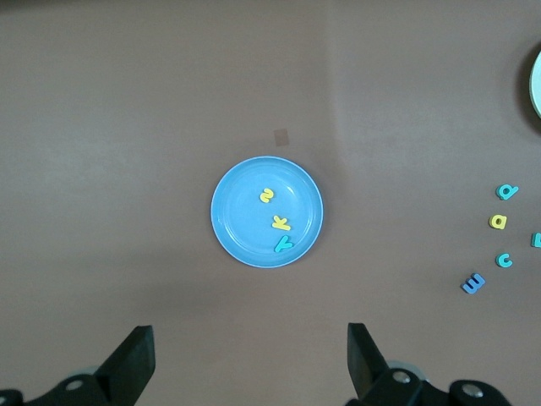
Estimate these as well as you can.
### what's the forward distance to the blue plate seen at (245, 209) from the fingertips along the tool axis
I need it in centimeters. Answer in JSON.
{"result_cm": 43.4}

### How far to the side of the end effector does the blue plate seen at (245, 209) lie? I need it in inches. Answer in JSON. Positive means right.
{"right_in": -1.6}

